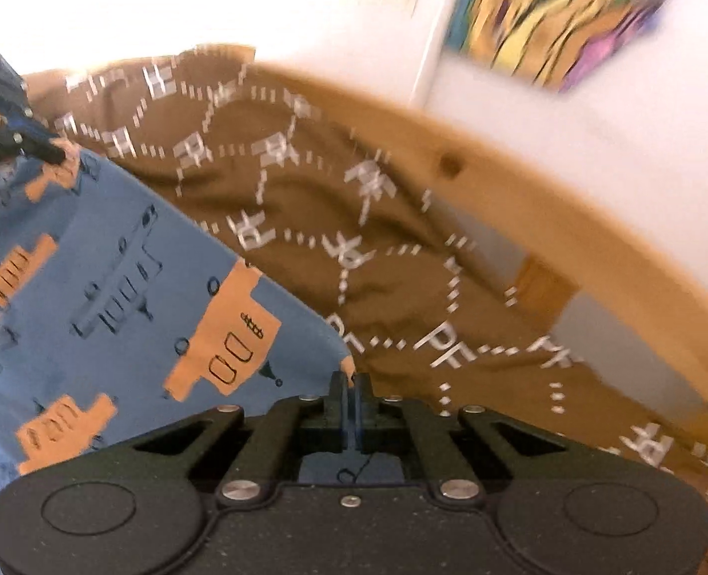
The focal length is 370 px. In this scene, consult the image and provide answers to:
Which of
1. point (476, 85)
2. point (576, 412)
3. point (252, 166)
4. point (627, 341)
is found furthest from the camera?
point (476, 85)

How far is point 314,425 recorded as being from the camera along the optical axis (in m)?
0.091

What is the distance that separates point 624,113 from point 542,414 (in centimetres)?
21.5

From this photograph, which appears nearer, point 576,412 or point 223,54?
point 576,412

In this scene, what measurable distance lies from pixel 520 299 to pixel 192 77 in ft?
1.051

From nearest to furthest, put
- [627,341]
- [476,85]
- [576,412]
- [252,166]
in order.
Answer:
[576,412] < [627,341] < [252,166] < [476,85]

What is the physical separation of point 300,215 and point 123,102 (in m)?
0.211

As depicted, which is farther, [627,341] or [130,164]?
[130,164]

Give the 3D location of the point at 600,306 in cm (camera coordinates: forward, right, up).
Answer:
(19.6, 15.5, -1.1)

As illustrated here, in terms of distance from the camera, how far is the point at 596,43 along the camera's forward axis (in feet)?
0.602

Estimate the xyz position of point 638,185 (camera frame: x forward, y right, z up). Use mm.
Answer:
(201, 205, 74)

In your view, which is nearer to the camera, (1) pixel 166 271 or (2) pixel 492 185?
(1) pixel 166 271

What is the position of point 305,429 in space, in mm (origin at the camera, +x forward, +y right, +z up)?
(89, -12, -36)

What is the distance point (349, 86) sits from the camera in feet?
0.931

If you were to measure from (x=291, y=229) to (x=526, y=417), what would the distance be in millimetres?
178

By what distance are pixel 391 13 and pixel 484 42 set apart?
107 millimetres

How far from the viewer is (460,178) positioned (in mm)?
241

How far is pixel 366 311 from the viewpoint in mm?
211

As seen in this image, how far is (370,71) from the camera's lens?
1.097 feet

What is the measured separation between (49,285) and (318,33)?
38.4 cm

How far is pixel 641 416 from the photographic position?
0.148 meters

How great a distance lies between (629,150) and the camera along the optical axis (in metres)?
0.198

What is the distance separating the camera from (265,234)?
230 mm
